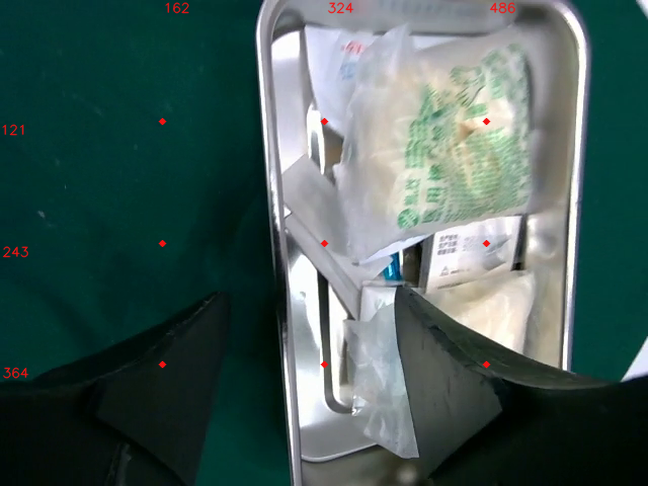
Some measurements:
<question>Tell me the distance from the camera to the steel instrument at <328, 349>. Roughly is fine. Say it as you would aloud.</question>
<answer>Two hundred eighteen millimetres.</answer>
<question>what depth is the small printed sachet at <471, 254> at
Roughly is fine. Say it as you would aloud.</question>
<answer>One hundred ninety-five millimetres.</answer>
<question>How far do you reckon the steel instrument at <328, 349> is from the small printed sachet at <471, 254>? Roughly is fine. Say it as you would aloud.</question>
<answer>Ninety millimetres.</answer>
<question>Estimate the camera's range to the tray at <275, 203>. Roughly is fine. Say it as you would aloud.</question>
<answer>One hundred fifty-four millimetres.</answer>
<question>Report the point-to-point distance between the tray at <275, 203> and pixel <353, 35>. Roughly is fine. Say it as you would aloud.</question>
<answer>Ninety-one millimetres.</answer>
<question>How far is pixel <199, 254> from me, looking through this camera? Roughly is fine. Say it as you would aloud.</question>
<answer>One hundred eighty-seven millimetres.</answer>
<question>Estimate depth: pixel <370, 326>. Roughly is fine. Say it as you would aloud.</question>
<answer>One hundred ninety-two millimetres.</answer>
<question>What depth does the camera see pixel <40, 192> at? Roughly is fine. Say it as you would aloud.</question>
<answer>One hundred sixty-one millimetres.</answer>
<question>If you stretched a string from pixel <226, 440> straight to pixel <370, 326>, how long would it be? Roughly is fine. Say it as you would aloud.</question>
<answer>Ninety-seven millimetres.</answer>
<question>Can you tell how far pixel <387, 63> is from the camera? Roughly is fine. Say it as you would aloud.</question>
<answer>One hundred seventy millimetres.</answer>
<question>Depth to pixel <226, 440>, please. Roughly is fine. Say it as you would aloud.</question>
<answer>Two hundred six millimetres.</answer>
